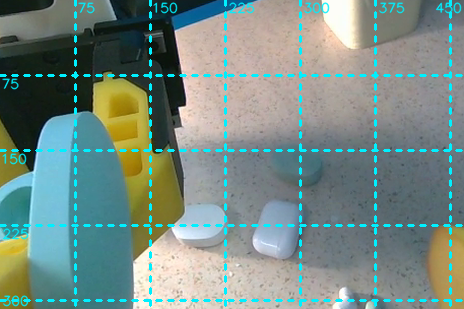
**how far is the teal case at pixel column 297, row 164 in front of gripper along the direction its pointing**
29.9 cm

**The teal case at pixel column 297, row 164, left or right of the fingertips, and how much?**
right: 5.5 cm

